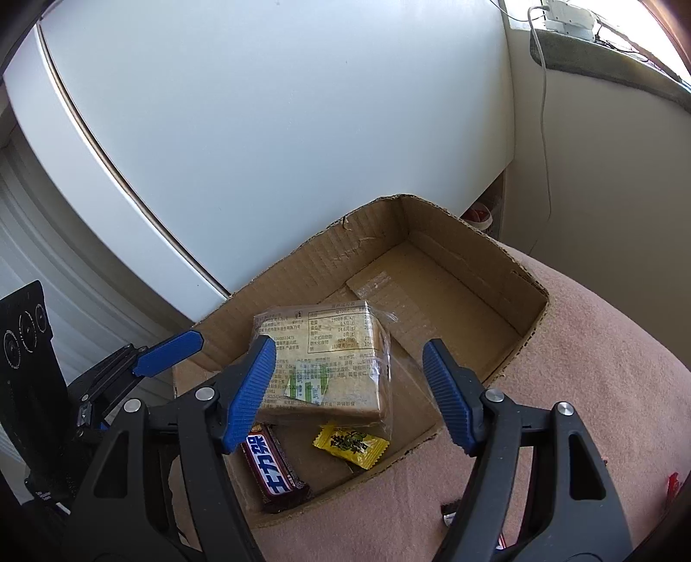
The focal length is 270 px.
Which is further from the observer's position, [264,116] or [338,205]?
[338,205]

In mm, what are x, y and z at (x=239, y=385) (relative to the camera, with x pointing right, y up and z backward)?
(-35, -37, -77)

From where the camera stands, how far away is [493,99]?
0.342 meters

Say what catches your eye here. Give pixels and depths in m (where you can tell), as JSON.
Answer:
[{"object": "dark chocolate bar", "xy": [271, 466], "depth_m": 0.147}, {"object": "small yellow candy", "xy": [350, 445], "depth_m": 0.156}, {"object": "open cardboard box", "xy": [475, 241], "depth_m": 0.178}, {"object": "pink cloth", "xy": [582, 389]}]

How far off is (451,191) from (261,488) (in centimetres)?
44.1

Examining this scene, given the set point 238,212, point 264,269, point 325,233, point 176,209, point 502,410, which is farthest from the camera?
point 264,269

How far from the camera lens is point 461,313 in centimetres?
20.3

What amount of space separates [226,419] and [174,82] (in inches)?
7.92

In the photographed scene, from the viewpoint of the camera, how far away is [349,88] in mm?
204

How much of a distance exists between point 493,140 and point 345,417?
506 millimetres

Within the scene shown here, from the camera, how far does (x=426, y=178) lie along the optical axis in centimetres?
33.3

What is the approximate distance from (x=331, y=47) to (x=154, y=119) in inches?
6.18

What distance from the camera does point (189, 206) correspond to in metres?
0.174

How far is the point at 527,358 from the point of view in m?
0.161

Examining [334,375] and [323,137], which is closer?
[334,375]

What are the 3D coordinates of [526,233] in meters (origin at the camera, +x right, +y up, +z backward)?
(0.473, 0.104, -0.580)

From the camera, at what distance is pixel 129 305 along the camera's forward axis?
0.279 metres

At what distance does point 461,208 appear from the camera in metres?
0.436
